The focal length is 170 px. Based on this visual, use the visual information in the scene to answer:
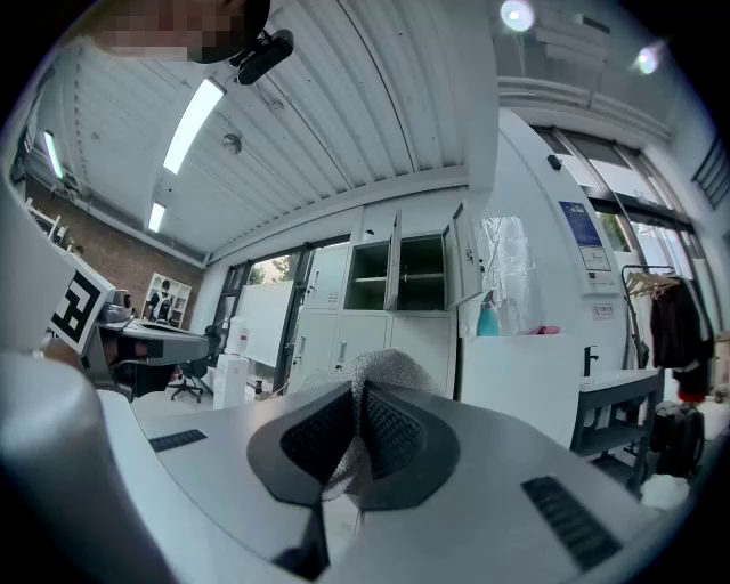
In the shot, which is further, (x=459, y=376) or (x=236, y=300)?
(x=236, y=300)

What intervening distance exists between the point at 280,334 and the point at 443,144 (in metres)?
2.821

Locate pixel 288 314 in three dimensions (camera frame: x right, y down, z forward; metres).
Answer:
(-0.987, 0.257, 2.128)

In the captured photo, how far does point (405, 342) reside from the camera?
76.1 centimetres

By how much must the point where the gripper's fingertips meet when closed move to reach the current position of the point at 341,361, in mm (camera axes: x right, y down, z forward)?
(-109, 293, 752)

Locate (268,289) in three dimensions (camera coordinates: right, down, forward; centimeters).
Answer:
(-154.2, -8.6, 258.5)

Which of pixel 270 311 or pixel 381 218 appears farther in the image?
pixel 270 311

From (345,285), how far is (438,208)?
1223 mm

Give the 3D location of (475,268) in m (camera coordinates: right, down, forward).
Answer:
(0.386, -0.090, 0.536)

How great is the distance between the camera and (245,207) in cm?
211.5

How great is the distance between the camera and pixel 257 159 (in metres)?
1.365

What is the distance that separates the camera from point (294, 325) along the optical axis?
209.5 cm

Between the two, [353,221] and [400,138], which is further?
[353,221]

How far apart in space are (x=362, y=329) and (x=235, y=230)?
333.2 cm

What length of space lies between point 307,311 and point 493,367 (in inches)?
40.15

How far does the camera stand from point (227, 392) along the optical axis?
1428 mm

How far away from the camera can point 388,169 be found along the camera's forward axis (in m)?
1.581

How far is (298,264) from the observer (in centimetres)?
234.9

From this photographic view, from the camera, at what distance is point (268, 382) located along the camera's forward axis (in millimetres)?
1981

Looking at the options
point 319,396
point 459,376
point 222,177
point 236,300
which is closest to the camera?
point 319,396

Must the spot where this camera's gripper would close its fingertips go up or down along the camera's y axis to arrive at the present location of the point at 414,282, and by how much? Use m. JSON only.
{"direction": "up", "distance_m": 0.121}

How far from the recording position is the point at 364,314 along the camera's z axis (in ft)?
2.949

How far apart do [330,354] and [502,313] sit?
86.3 cm

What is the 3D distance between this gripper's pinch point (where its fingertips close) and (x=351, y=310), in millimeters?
835

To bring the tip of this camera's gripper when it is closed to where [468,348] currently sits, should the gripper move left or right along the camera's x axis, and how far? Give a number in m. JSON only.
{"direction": "right", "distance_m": 0.413}

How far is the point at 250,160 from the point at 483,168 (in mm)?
2297

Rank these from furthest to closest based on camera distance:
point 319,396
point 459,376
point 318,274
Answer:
point 318,274, point 459,376, point 319,396
